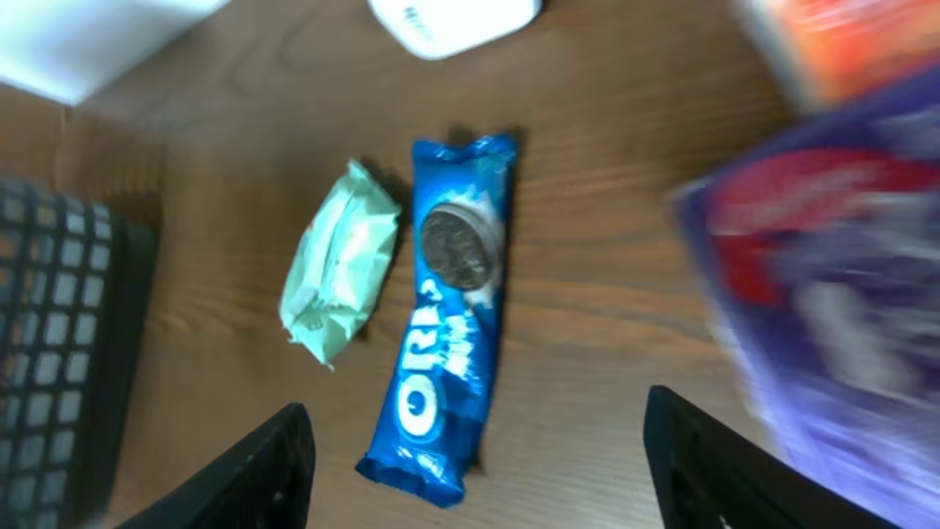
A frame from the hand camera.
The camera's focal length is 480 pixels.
**Question:** Length of the teal packet at (347,241) (longest side)?
**Answer:** approx. 0.113 m

